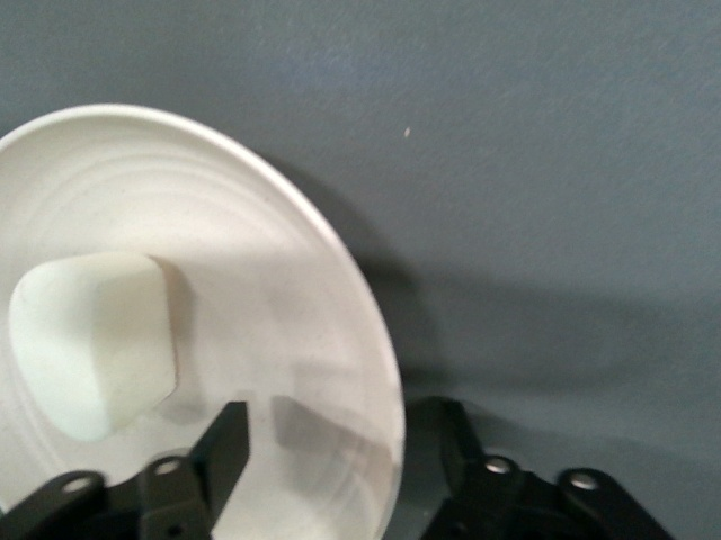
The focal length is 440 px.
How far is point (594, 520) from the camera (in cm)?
9.0
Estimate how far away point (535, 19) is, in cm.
12.7
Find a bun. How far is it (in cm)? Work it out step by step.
Location: (96, 339)
Edge pixels: (81, 256), (104, 438)
Size in the image = √((104 − 81)² + (438 − 256)²) = 183 px
True size ≈ 6.1 cm
Depth = focal length × true size ÷ size in the image = 440 × 6.1 ÷ 183 = 14.7 cm
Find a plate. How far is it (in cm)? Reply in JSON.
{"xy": [260, 282], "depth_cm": 15.8}
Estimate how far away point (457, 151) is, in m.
0.140
